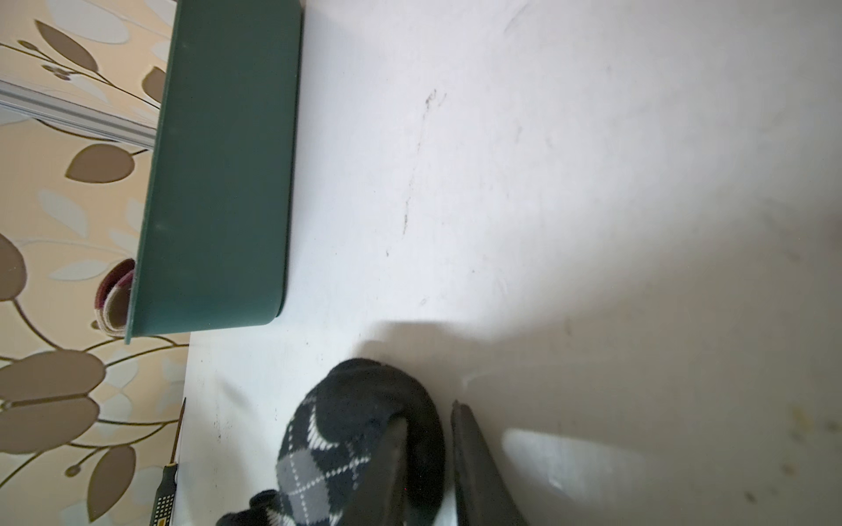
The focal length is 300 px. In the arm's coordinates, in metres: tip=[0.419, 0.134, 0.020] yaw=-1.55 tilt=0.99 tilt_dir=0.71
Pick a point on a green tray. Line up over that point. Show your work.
Green tray: pixel (214, 236)
Spot straight below the gripper: (428, 424)
Error right in the picture ≈ -0.160 m
Error up in the picture ≈ 0.083 m
Picture right, in the arm's axes = (cos(yaw), sin(yaw)) = (cos(-1.55), sin(-1.55)) = (0.021, -1.000)
Picture up, in the arm's axes = (-sin(yaw), cos(yaw)) = (1.000, 0.021)
Move = error right × picture right + error up × picture up = -0.160 × (0.021, -1.000) + 0.083 × (1.000, 0.021) = (0.080, 0.162) m
Goal = tip + move = (0.419, 0.134) + (0.080, 0.162) = (0.499, 0.296) m
Length of the move = √(0.080² + 0.162²) = 0.181 m
Lined up to begin with (within 0.02 m)? 0.181 ≥ 0.02, so no
